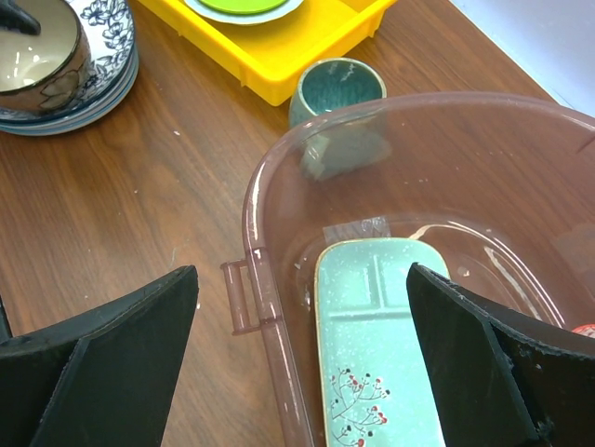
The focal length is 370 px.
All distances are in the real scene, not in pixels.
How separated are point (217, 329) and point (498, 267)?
0.995ft

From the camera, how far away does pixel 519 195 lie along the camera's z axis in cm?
35.0

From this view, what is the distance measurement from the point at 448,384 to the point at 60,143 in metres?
0.48

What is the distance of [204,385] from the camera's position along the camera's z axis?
1.095 feet

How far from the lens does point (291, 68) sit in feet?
1.35

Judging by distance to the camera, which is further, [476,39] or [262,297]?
[476,39]

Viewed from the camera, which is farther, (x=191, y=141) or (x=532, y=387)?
(x=191, y=141)

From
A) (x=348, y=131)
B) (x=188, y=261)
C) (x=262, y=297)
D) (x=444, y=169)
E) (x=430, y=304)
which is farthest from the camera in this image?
(x=188, y=261)

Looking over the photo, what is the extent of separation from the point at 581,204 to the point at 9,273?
54.7 centimetres

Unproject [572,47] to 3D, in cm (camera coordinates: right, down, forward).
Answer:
(35.8, -24.2, 48.4)

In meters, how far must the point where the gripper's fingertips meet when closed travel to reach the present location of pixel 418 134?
0.20

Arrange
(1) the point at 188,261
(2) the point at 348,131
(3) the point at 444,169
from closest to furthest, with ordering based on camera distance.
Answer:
1. (2) the point at 348,131
2. (3) the point at 444,169
3. (1) the point at 188,261

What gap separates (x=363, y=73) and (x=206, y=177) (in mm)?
208

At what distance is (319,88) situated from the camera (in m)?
0.41

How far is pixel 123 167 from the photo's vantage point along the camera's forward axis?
418mm

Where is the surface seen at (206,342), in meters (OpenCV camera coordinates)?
(-0.094, 0.108, 0.349)

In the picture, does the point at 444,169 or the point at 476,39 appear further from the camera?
the point at 476,39

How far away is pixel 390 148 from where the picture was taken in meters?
0.31

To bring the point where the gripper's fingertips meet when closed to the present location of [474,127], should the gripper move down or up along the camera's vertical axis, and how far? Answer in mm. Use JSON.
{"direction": "up", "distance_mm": 102}

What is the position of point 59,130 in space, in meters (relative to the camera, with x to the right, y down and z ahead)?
(-0.275, -0.110, 0.405)

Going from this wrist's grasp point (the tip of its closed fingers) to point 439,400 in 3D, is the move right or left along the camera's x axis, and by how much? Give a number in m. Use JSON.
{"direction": "right", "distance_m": 0.044}

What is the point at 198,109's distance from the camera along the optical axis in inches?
17.96

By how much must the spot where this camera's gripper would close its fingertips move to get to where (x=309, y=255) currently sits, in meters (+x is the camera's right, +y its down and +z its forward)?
(0.006, 0.010, 0.238)

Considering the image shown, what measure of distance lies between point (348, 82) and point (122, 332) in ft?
1.26

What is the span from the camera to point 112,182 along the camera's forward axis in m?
0.41

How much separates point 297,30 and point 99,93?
279 millimetres

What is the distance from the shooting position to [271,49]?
0.50 metres
